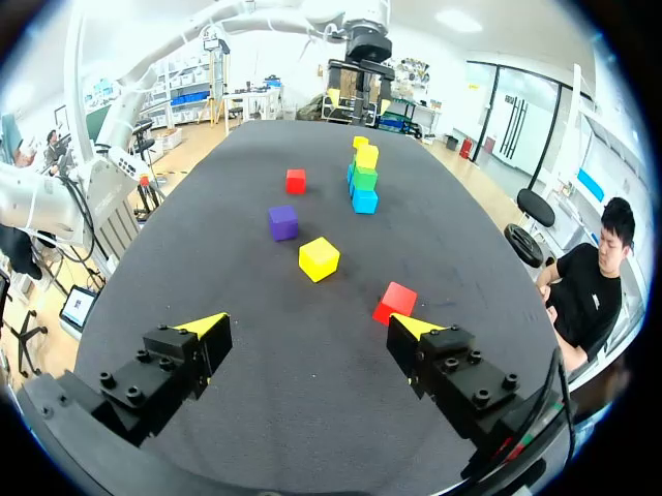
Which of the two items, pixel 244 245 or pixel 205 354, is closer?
pixel 205 354

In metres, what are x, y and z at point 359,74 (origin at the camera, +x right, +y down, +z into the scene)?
(0.491, -1.953, 1.990)

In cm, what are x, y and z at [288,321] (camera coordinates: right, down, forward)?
(-2.8, 7.6, 19.4)

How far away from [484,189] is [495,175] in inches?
46.31

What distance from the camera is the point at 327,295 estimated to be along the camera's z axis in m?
0.22

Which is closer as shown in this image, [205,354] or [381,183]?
[205,354]

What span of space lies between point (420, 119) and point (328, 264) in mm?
4830

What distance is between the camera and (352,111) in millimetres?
3086

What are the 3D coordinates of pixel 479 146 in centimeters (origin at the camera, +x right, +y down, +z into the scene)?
(325.6, -191.0, 319.9)

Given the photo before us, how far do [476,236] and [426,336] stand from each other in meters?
0.36

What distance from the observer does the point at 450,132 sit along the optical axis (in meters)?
3.83

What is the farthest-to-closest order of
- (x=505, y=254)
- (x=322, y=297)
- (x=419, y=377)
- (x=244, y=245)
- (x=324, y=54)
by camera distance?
1. (x=324, y=54)
2. (x=505, y=254)
3. (x=244, y=245)
4. (x=322, y=297)
5. (x=419, y=377)

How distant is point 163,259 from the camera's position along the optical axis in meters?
0.23

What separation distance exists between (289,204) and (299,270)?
0.13 metres

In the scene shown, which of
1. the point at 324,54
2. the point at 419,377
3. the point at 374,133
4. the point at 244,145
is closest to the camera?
the point at 419,377

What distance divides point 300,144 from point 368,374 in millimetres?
539

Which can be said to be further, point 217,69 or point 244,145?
point 217,69

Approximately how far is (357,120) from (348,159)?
91.74 inches

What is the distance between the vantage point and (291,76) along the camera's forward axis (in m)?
3.20

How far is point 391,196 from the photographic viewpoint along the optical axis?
37.9 centimetres

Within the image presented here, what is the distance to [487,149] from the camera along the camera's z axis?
132.94 inches

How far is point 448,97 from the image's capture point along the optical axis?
3288 mm

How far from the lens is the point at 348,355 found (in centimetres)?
17.3
